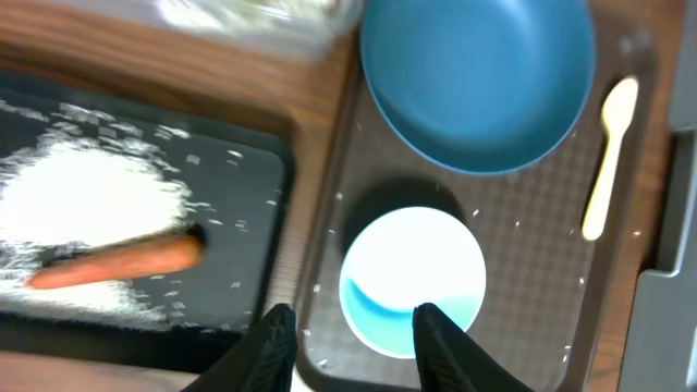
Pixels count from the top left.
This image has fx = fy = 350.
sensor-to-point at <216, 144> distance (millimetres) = 293
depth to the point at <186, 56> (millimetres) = 290
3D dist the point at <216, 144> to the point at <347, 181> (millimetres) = 115
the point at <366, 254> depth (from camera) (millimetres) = 310
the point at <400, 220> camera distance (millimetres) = 294
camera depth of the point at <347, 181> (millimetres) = 314
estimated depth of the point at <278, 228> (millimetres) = 305
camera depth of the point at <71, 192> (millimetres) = 275
